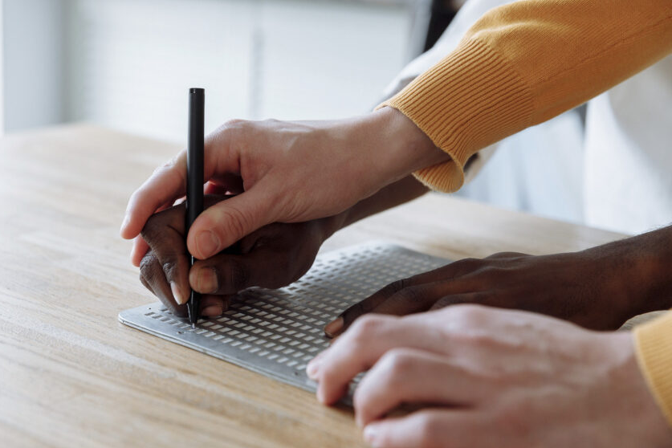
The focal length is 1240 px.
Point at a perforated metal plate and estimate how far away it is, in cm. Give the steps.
Location: (287, 312)
Endpoints: (133, 327), (446, 260)
Size in pixels = sqrt((446 - 133)^2 + (327 - 260)^2) = 320 px
Real size ≈ 18.5 cm
Depth = focal length * real size / size in pixels = 1240 * 18.5 / 320 = 71.7 cm
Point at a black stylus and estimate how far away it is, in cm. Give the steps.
Location: (195, 181)
Endpoints: (193, 327), (197, 88)
Size in pixels = sqrt((197 - 193)^2 + (327 - 88)^2) = 239 px
Real size ≈ 13.7 cm
Depth = focal length * real size / size in pixels = 1240 * 13.7 / 239 = 71.1 cm
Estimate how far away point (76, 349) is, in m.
0.670
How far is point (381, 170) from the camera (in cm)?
77.4
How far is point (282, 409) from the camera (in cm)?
61.4
